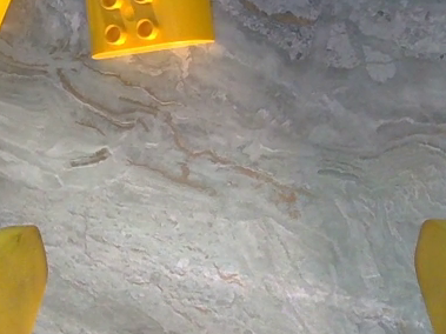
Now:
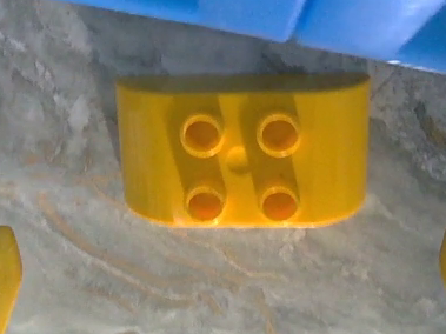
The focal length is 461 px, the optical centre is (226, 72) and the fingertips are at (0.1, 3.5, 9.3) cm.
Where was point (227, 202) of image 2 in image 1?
[126, 35]
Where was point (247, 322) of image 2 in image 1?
[164, 136]
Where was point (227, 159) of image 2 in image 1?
[125, 13]
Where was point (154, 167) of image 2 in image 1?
[95, 24]
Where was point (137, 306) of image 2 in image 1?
[106, 131]
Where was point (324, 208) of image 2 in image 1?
[173, 34]
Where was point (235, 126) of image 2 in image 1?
out of view
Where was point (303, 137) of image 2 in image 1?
out of view
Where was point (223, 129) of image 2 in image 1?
out of view
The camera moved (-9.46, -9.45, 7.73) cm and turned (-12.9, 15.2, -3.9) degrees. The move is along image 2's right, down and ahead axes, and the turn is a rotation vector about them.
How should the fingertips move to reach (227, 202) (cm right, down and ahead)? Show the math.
Same point in image 1: (126, 35)
Lens distortion: small
Corrected for the turn = (126, 35) rotated by (12.9, -15.2, 3.9) degrees = (-16, -96)
Shift in y = -96 - 202 = -298 px
Pixels from centre = -96 - 72 = -168 px
Depth = (focal length * move down - pixels from centre * move ahead) / shift = (461 * (-9.45) - (-168) * 7.73) / (-298) = (-4356.45 - (-1298.64)) / (-298) = -3057.81 / (-298) = 10.3 cm
Right of the camera = (x - centre x) * depth / focal length = (227 - 226) * 10.3 / 461 = 0.0 cm
Down from the camera = (y - centre y) * depth / focal length = (202 - 72) * 10.3 / 461 = 2.9 cm
From the fingertips = (right, down, depth) - fingertips = (0.0, 2.9, 10.3) - (0.1, 3.5, 9.3) = (-0.1, -0.6, 1.0) cm
Between the fingers? maybe
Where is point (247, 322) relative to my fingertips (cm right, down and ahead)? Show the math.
Same point in image 1: (164, 136)
Lens distortion: small
Corrected for the turn = (164, 136) rotated by (12.9, -15.2, 3.9) degrees = (31, 23)
Shift in y = 23 - 322 = -299 px
Pixels from centre = 23 - 72 = -49 px
Depth = (focal length * move down - pixels from centre * move ahead) / shift = (461 * (-9.45) - (-49) * 7.73) / (-299) = (-4356.45 - (-378.77)) / (-299) = -3977.68 / (-299) = 13.3 cm
Right of the camera = (x - centre x) * depth / focal length = (247 - 226) * 13.3 / 461 = 0.6 cm
Down from the camera = (y - centre y) * depth / focal length = (322 - 72) * 13.3 / 461 = 7.2 cm
From the fingertips = (right, down, depth) - fingertips = (0.6, 7.2, 13.3) - (0.1, 3.5, 9.3) = (0.5, 3.7, 4.0) cm
Between the fingers? no
